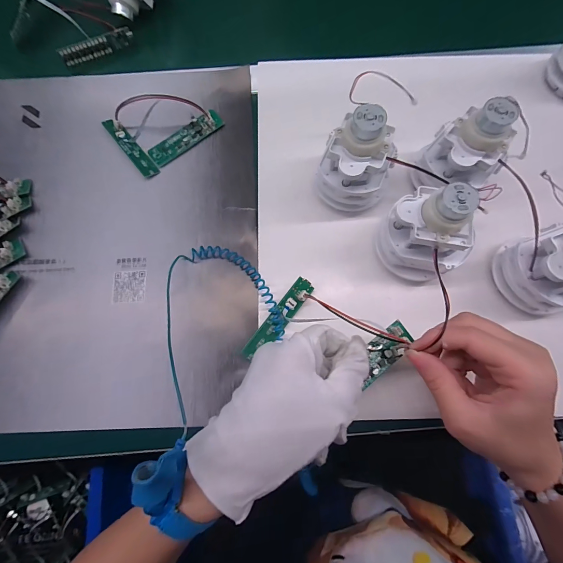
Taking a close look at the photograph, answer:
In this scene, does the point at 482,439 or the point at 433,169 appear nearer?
the point at 482,439

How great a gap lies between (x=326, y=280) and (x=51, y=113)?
350mm

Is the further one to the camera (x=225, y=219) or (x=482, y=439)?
(x=225, y=219)

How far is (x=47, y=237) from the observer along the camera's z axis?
28.0 cm

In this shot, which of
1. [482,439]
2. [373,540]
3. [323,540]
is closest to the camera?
[482,439]

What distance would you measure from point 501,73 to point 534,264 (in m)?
0.236

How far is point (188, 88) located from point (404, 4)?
0.823m

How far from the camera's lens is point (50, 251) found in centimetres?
27.7

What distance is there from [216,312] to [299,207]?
0.130 metres

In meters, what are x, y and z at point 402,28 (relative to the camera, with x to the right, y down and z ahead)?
(0.342, -0.714, 0.820)

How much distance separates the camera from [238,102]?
315mm

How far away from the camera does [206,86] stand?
326 mm

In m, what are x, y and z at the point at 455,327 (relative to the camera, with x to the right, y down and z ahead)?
(0.110, 0.029, 0.183)

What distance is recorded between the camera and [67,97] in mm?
321

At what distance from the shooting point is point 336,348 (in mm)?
198

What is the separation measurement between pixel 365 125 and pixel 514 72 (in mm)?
246

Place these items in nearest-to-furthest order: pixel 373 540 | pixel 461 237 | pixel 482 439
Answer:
1. pixel 482 439
2. pixel 461 237
3. pixel 373 540

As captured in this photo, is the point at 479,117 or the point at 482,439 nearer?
the point at 482,439

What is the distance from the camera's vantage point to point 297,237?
0.920 feet

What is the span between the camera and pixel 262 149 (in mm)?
302

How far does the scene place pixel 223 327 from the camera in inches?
10.02

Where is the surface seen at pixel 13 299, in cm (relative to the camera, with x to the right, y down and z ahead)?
(-23.8, 1.6, 25.8)

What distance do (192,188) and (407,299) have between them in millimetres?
232
